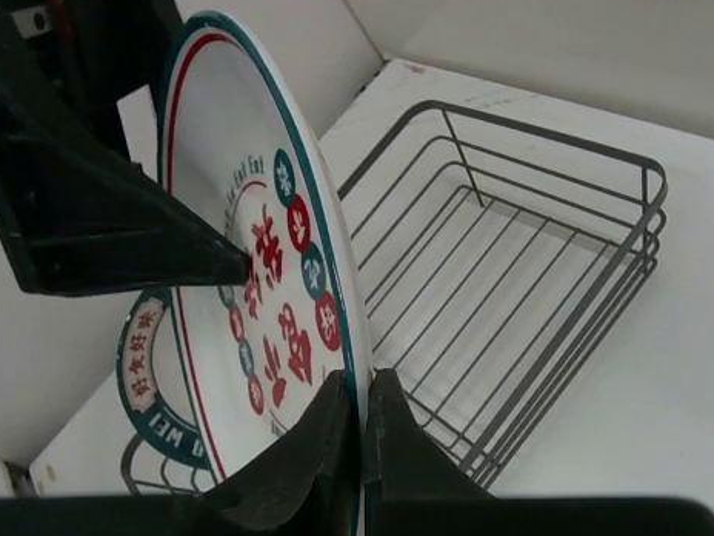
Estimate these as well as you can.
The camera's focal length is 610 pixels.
The range from the camera to point <691, 339> is 41 centimeters.
Checking point <368, 219> against point <68, 140>, the one with less depth is point <68, 140>.
Of the pair point <143, 8> and point <354, 424>, the one farther out is point <143, 8>.
From the lens, point <497, 134> is about 63 centimeters away.
Measured in 3D, the distance from point <497, 134> to point <368, 219> is 16 centimeters.
